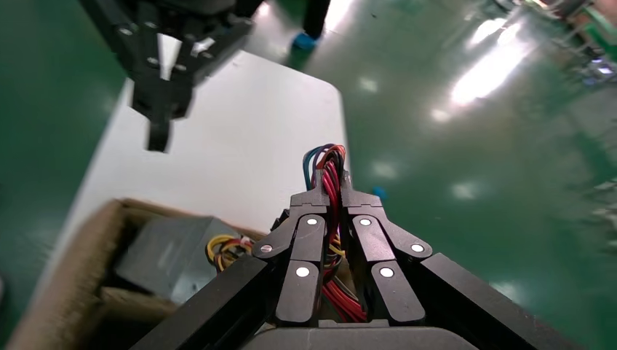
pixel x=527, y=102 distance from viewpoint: 3.86 m.
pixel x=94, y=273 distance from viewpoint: 0.29 m.
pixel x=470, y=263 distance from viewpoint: 2.08 m.
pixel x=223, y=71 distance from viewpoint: 0.87 m.
